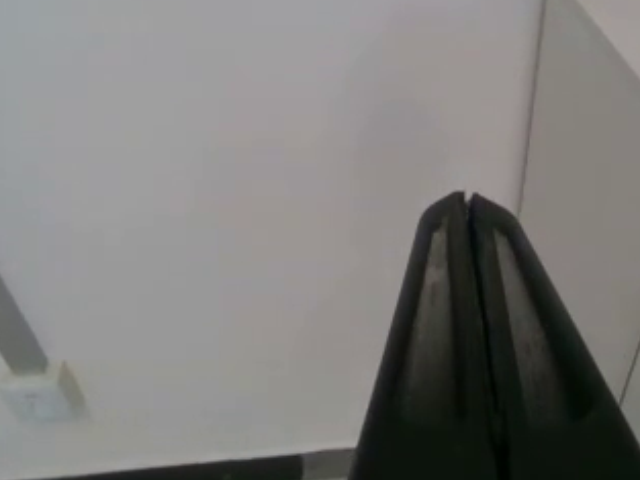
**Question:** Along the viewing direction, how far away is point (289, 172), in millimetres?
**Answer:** 685 mm.

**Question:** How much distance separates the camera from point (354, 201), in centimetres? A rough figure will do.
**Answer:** 71 cm.

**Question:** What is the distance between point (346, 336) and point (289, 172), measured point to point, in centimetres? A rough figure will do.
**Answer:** 26 cm.

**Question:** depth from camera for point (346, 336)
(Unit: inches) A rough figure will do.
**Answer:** 33 in.

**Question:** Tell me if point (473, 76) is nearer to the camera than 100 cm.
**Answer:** Yes.

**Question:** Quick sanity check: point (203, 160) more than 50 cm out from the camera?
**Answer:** Yes.

